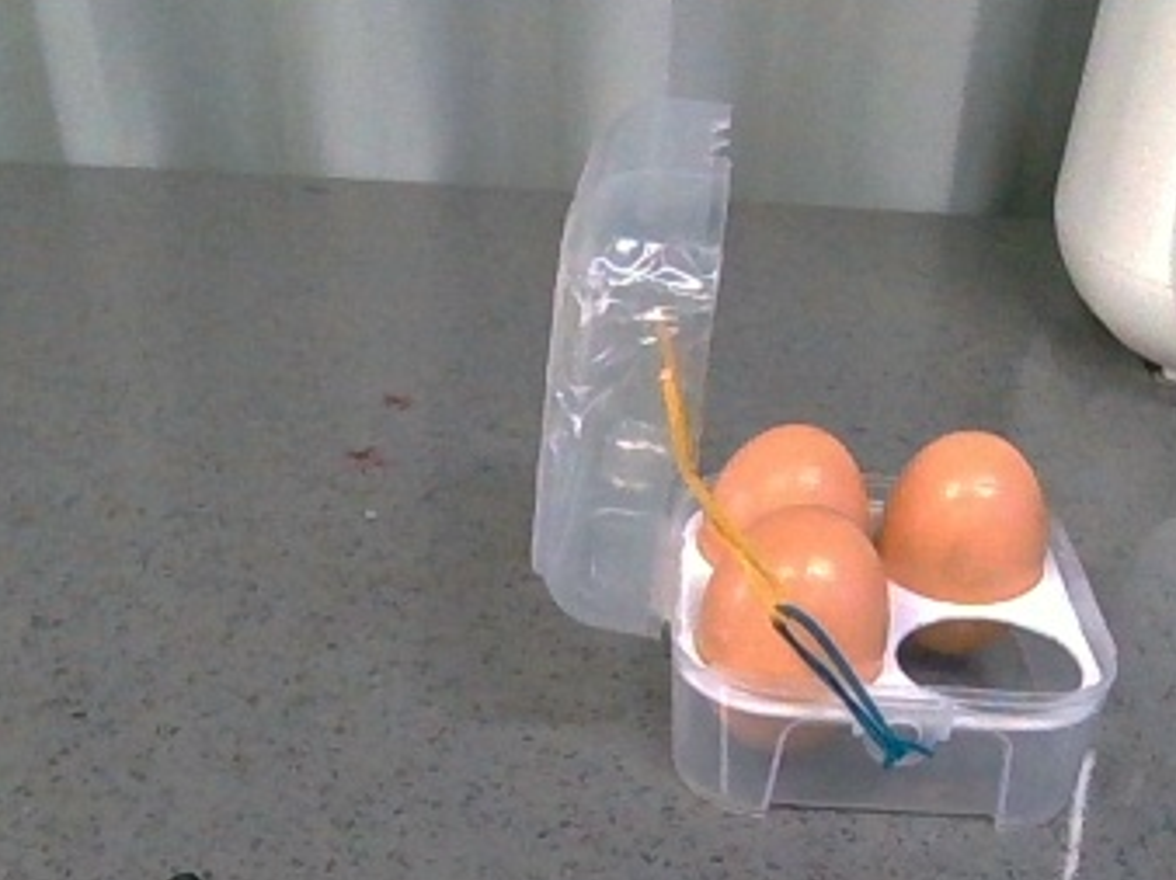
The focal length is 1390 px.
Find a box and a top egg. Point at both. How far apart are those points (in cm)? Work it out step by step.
Box: pixel (1003, 718), depth ≈ 29.5 cm
Top egg: pixel (965, 513), depth ≈ 32.2 cm
Offset in the image plane ≈ 4.6 cm
Depth offset = 32.2 − 29.5 = 2.7 cm
Straight-line distance = √(offset in the image plane² + depth offset²) = √(4.6² + 2.7²) = 5.3 cm
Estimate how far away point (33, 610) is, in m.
0.369
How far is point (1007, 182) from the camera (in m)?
0.736
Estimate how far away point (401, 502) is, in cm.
43.0
